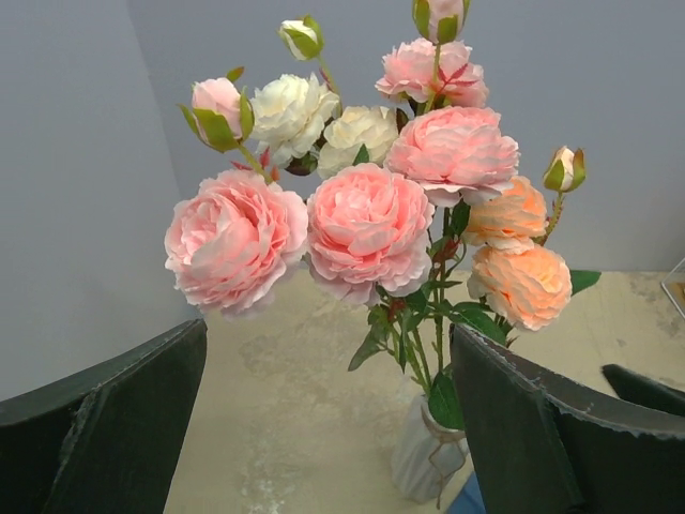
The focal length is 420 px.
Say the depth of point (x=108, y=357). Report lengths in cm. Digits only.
49.1

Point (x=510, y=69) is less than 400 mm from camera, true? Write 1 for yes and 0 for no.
0

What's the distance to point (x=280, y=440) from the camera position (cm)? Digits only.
61.7

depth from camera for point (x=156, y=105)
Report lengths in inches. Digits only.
23.9

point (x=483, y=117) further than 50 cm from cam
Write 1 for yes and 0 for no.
0

